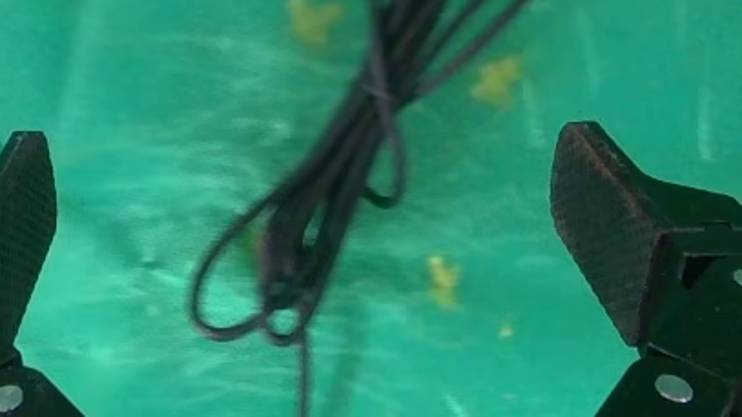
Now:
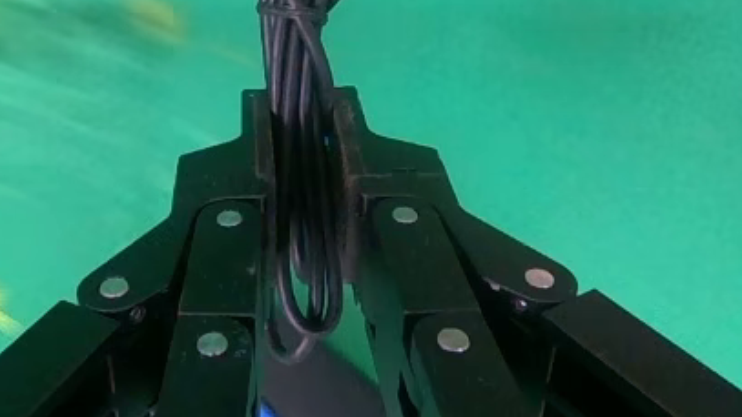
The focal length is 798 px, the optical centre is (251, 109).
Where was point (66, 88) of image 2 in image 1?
[337, 337]
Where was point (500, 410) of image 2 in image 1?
on the gripper
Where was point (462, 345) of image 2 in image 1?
on the gripper
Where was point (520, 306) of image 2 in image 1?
on the gripper
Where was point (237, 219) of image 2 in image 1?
on the gripper
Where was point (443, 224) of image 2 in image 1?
on the gripper
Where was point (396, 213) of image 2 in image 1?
on the gripper
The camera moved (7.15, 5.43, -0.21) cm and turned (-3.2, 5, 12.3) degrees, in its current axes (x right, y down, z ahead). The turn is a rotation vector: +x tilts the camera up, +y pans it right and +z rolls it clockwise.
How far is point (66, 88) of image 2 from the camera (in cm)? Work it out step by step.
Match in image 1: (337, 337)
Lens distortion: small
Without the rotation = (337, 337) rotated by (3.2, -5, -12.3) degrees = (308, 273)
Parallax in x = 308 - 66 = 242 px
Pixels from centre = 308 - 251 = 57 px
Depth = (focal length × move right - pixels from centre × move ahead) / parallax = (798 × 7.15 - 57 × (-0.21)) / 242 = (5705.7 - (-11.97)) / 242 = 5717.67 / 242 = 23.6 cm
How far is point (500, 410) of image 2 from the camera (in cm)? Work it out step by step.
Match in image 1: it moves with the camera, so can't triangulate
Depth ≈ 8.0 cm
